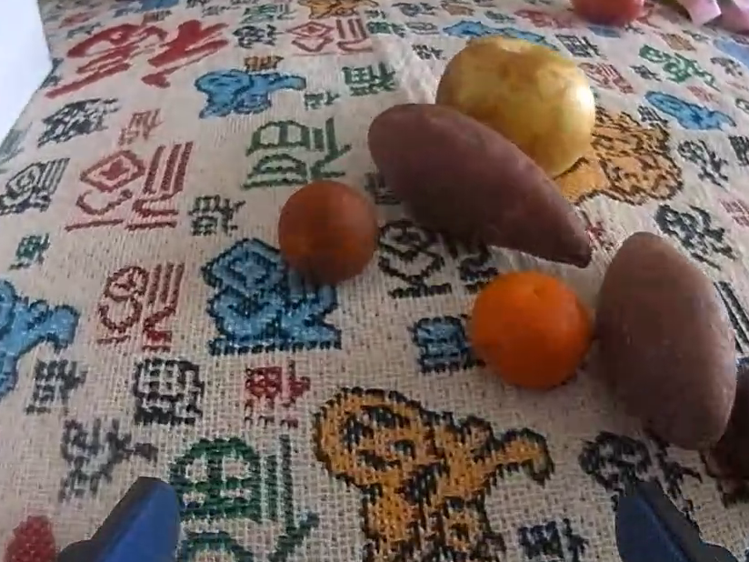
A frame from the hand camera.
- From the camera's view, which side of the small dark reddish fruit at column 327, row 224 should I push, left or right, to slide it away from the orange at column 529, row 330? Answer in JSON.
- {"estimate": "right"}
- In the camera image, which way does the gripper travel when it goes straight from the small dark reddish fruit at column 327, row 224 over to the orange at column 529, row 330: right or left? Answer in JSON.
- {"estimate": "right"}
